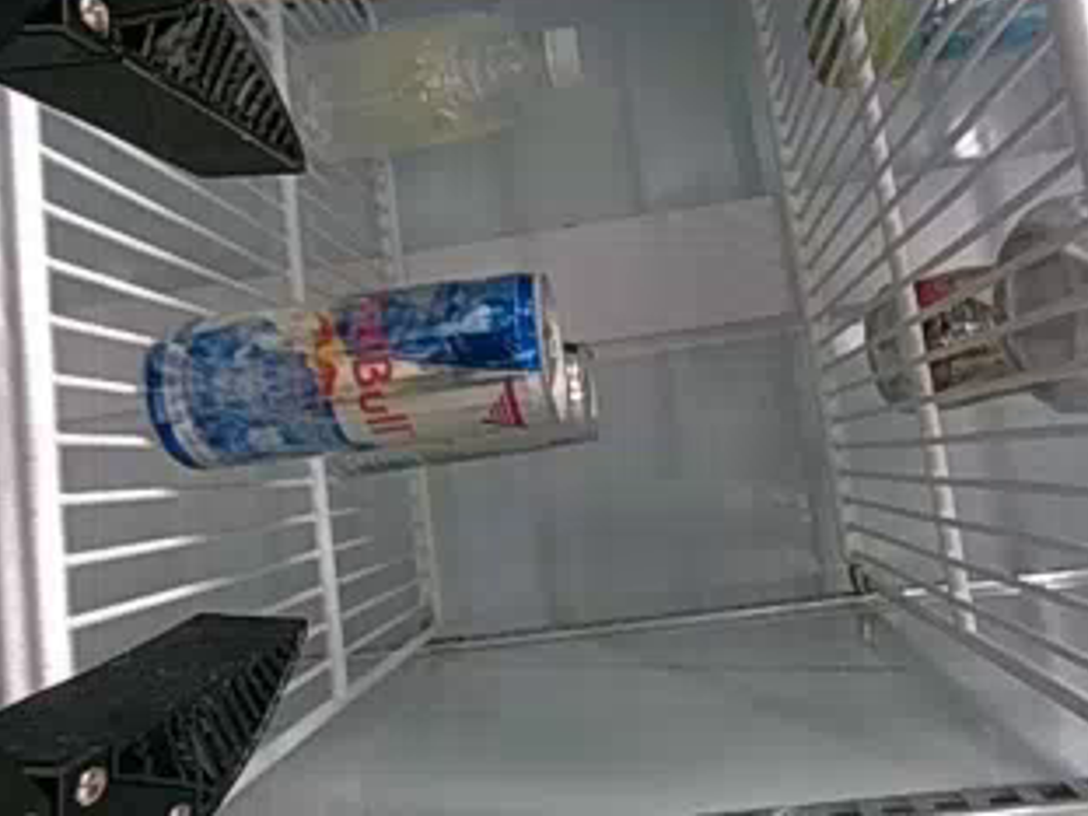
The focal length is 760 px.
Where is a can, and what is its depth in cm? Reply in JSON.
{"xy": [372, 372], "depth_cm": 23.5}
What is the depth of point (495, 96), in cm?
40.3
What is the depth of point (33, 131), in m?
0.211
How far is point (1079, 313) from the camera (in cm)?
20.6
